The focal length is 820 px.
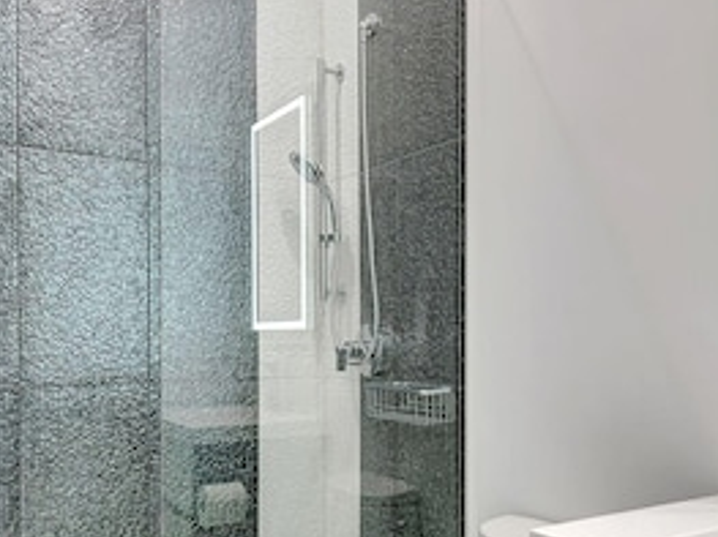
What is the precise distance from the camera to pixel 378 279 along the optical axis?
199 cm

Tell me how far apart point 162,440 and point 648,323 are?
1046mm

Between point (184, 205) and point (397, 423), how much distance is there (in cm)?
69

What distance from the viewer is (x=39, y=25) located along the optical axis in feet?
7.15

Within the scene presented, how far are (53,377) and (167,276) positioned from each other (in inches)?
20.6

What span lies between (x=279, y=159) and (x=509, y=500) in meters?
0.93

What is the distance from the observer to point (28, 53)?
216 cm

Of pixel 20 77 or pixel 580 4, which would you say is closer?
pixel 580 4

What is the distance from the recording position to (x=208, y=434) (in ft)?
5.89

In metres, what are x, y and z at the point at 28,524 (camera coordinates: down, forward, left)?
(0.63, 2.04, 0.80)

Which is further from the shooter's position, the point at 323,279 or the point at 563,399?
the point at 323,279

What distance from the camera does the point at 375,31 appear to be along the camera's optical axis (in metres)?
2.07

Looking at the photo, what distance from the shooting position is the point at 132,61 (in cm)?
228

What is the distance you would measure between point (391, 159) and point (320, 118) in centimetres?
19

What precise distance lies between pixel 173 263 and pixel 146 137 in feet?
1.94

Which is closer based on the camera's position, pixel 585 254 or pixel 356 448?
pixel 585 254

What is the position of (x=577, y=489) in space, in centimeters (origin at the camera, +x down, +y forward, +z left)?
(44, 157, -44)

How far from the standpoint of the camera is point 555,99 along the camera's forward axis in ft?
5.60

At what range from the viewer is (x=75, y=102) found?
7.23 ft

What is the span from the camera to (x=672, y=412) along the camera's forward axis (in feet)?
4.47

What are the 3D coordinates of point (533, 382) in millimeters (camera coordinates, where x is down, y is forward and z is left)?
(248, 1722, -378)
